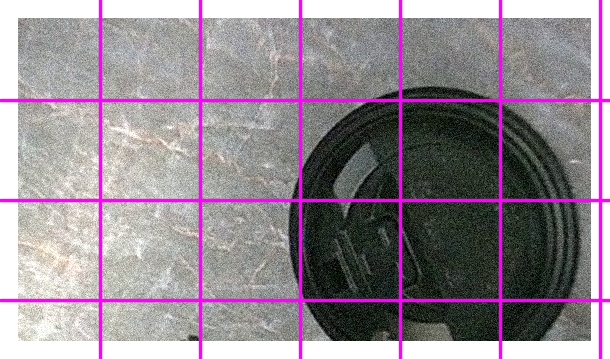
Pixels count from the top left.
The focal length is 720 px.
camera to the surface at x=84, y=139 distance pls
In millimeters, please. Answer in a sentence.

That's 245 mm.

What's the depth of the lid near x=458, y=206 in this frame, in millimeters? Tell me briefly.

Approximately 237 mm.

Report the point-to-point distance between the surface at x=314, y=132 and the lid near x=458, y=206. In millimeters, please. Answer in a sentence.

The distance is about 54 mm.

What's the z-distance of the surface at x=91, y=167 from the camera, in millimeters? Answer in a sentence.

The camera is 244 mm from the surface at x=91, y=167.

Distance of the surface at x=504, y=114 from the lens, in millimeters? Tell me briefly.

Around 231 mm.

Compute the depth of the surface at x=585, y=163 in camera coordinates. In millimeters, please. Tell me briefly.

Around 244 mm.

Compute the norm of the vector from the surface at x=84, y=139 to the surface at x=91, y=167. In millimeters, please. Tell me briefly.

About 10 mm, straight-line.

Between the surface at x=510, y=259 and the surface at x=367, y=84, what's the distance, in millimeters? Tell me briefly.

76 mm

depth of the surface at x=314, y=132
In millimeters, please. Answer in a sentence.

I'd estimate 245 mm.

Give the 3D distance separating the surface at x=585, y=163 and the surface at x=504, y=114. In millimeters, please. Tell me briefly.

38 mm or so.

